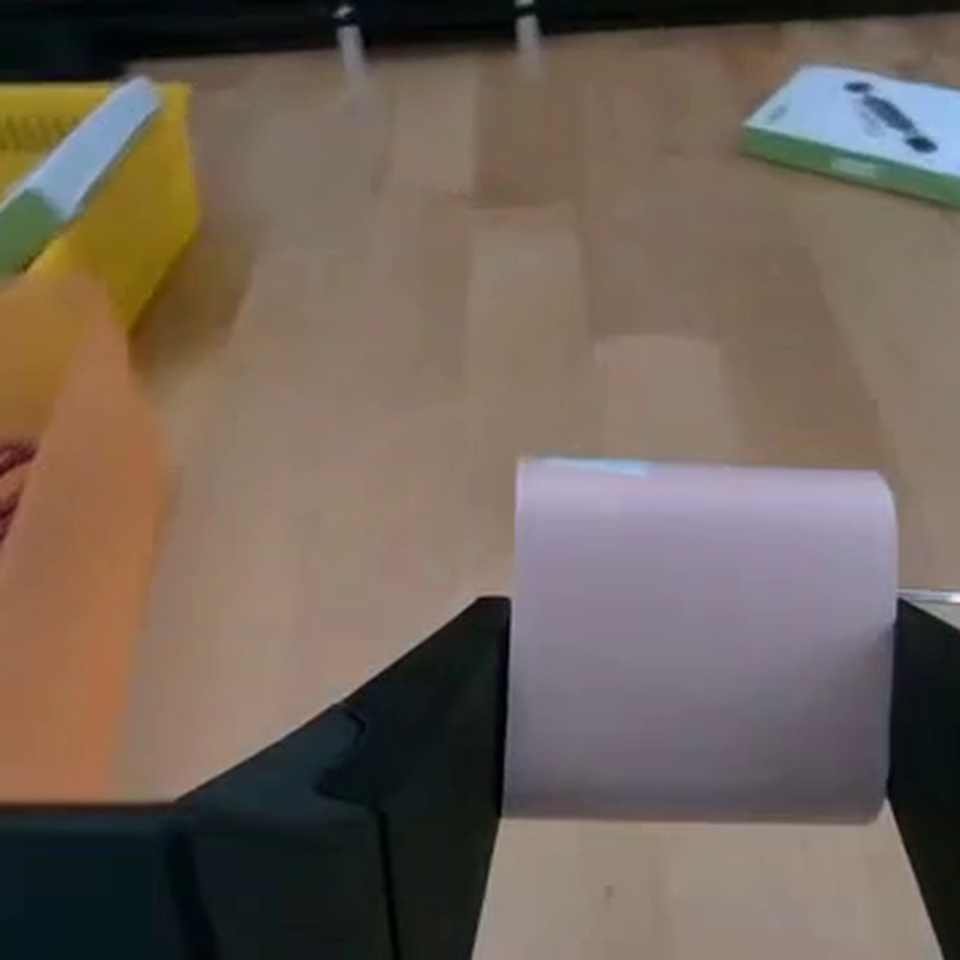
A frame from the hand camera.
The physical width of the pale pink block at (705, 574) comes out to 4.0 centimetres.
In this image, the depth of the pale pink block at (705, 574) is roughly 9.3 centimetres.
